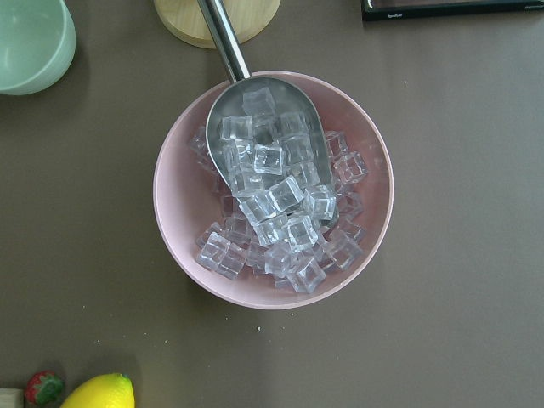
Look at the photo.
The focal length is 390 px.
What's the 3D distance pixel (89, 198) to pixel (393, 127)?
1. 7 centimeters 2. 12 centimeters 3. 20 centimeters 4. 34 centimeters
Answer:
4.
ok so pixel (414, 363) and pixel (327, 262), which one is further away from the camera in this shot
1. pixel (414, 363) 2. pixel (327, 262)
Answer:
1.
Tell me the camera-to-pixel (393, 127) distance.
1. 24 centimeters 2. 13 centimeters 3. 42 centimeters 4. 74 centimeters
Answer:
3.
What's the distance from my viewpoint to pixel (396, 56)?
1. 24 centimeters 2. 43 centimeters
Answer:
2.
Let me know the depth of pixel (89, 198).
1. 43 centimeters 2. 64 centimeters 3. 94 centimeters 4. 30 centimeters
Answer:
1.
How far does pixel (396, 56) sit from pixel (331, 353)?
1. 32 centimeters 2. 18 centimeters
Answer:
1.
